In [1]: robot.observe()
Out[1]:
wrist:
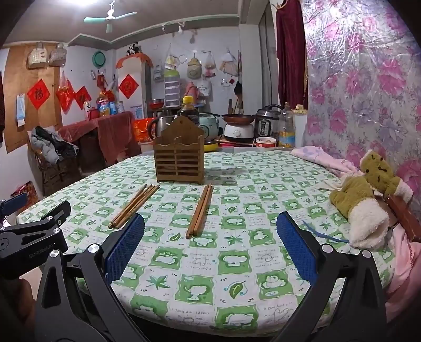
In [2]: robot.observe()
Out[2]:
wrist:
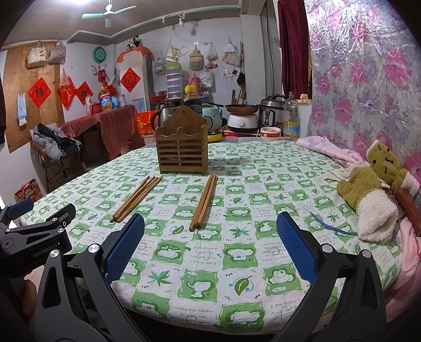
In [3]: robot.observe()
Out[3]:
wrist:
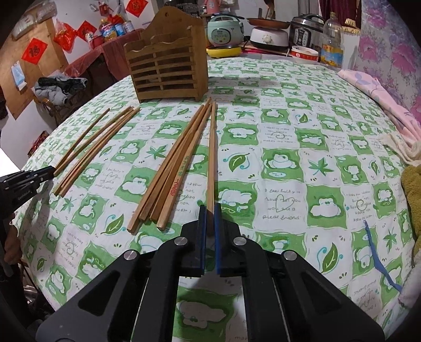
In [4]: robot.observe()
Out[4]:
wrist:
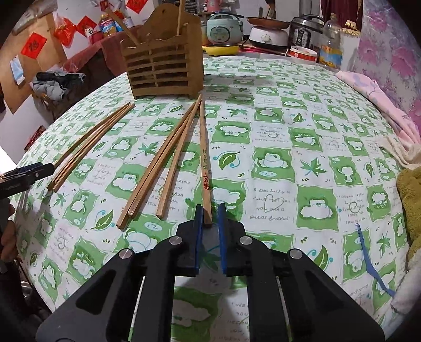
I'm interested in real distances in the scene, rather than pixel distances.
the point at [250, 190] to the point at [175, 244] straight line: 9 centimeters.
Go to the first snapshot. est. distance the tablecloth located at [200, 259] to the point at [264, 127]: 105 centimeters.
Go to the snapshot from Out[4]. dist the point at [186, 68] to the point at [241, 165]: 19 centimeters.
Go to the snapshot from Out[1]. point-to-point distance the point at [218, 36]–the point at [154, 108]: 167 centimeters.
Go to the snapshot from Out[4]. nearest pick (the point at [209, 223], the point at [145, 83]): The point at [209, 223].
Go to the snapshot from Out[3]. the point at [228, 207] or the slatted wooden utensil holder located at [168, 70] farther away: The slatted wooden utensil holder located at [168, 70].
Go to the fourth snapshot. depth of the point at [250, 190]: 14 centimeters.
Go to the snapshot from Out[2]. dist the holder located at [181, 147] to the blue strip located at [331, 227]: 41 centimeters.
